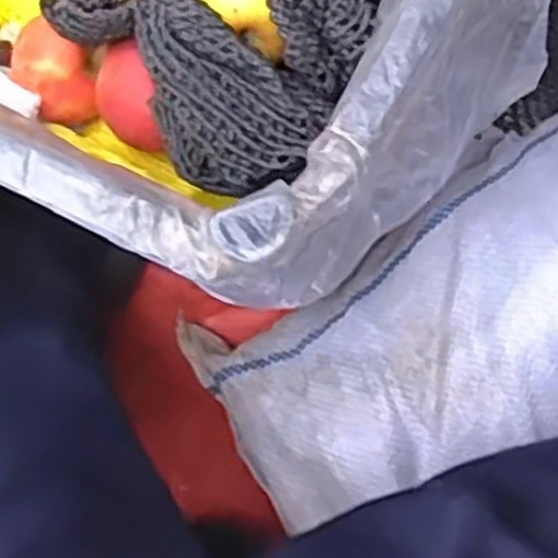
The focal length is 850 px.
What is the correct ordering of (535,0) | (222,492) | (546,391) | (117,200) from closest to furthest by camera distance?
(117,200), (535,0), (546,391), (222,492)

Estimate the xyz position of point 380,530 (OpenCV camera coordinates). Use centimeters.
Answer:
(4.0, 9.5, 34.8)

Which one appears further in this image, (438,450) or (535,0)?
(438,450)

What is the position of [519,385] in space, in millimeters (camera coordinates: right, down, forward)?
(120, 52, 431)

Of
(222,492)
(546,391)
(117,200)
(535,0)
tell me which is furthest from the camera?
(222,492)

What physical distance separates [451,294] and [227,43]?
179mm

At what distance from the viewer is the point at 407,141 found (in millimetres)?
340

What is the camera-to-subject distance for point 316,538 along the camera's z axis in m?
0.357

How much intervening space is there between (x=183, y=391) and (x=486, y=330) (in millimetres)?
246

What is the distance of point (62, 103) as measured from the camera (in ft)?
1.671

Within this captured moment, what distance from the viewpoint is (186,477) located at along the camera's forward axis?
59.0cm

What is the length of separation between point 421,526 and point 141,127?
26.6 centimetres

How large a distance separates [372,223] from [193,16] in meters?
0.165

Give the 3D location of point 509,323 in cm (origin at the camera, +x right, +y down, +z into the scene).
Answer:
(11.7, 2.1, 43.2)

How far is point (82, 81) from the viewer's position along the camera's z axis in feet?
1.656

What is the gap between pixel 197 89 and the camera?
431 mm

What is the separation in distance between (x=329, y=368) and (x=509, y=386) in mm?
96

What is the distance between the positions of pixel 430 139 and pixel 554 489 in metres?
0.155

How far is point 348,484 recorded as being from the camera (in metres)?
0.449

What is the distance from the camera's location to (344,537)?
35.1 cm

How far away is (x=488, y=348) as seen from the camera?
439mm

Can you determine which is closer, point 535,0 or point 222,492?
point 535,0
